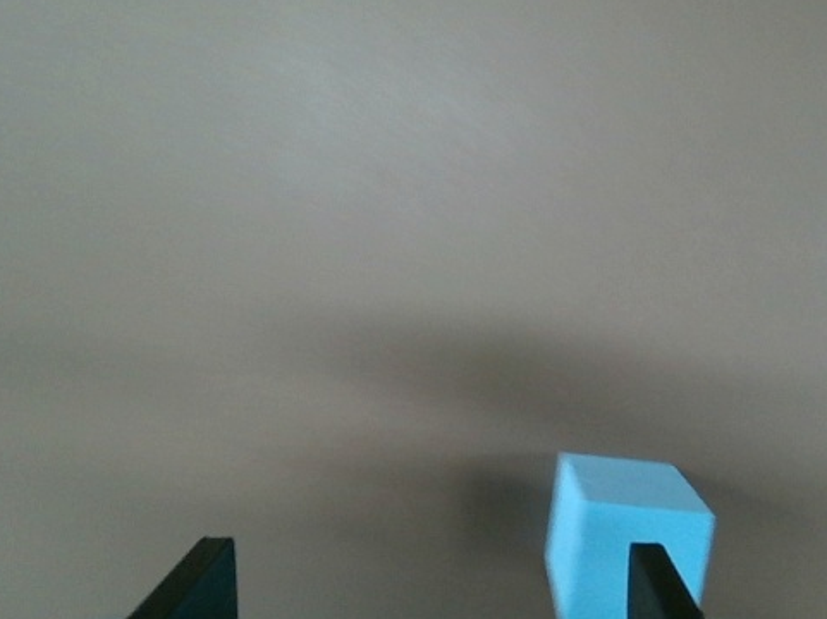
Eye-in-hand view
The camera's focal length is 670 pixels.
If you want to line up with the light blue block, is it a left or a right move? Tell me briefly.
In this image, the light blue block sits on the gripper's right.
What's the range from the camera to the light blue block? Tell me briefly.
The light blue block is at a depth of 26.9 cm.
